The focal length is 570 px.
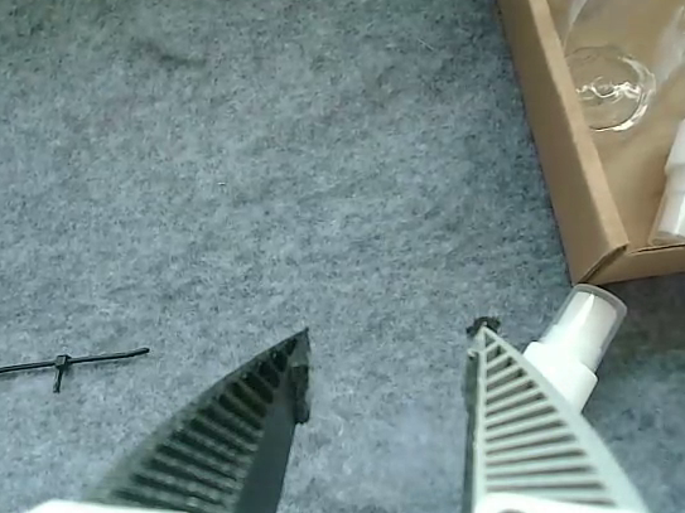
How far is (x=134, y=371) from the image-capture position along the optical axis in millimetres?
208

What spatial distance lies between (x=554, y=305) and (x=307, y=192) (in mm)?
98

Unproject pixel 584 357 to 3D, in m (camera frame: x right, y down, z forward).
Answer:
(0.073, 0.030, 0.174)

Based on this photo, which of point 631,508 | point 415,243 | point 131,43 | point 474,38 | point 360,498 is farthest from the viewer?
point 131,43

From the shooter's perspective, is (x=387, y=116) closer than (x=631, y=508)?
No

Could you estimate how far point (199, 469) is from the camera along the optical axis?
0.087m

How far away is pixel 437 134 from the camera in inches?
8.57

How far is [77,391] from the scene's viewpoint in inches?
8.24

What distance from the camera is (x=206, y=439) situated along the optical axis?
9.4 cm

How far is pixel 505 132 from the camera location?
0.214m

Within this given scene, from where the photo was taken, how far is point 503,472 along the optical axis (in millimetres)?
90

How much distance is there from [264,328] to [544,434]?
0.411 feet

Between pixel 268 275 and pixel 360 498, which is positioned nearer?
pixel 360 498

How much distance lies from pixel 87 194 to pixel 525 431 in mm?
200

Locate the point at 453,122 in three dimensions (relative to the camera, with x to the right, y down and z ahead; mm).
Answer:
(42, -51, 218)

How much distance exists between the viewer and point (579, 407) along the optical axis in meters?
0.170

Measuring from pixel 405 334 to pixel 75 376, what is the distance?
125 mm

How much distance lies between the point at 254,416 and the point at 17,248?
0.582 ft

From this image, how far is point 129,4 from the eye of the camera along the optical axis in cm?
25.8

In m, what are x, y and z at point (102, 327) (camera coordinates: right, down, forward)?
(-0.092, 0.027, 0.215)

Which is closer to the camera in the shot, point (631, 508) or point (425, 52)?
point (631, 508)

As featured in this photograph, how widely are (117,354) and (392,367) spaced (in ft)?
0.337

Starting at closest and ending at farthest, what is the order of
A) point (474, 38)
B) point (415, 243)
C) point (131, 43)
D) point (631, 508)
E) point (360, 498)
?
point (631, 508) → point (360, 498) → point (415, 243) → point (474, 38) → point (131, 43)
